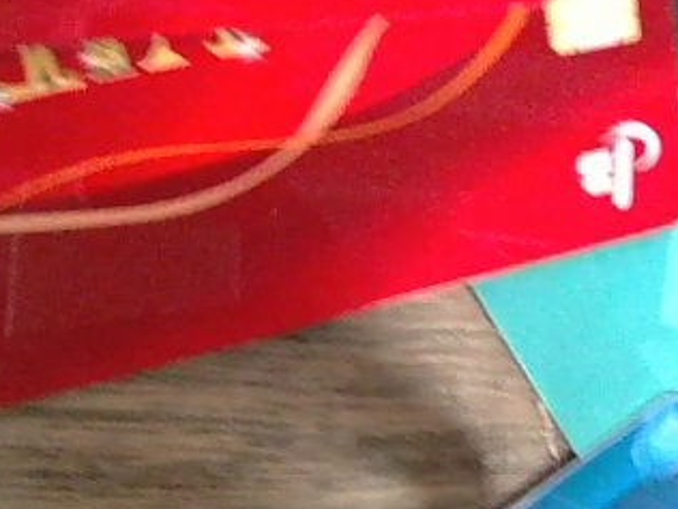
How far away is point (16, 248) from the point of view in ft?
0.276

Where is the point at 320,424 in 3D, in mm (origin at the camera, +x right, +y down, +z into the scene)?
(-2, 19, 95)

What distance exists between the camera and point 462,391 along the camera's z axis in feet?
0.326

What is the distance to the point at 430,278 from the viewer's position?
0.094 metres

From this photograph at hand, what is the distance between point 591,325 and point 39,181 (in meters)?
0.064

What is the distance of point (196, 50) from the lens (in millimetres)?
84

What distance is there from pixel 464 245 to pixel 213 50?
3.4 cm

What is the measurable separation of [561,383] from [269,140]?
0.046 metres

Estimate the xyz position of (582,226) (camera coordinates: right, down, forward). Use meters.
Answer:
(0.028, -0.003, 0.097)

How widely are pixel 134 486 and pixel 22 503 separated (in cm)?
1.1

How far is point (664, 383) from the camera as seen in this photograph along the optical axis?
0.105 meters

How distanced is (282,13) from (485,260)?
0.034 metres

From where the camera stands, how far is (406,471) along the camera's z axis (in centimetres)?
9.9

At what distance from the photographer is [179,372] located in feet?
0.298

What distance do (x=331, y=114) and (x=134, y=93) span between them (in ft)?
0.064

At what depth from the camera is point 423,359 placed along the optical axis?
0.320 feet

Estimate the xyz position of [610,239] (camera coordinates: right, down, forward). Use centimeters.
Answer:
(3.2, -0.2, 9.8)

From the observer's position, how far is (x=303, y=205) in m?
0.089
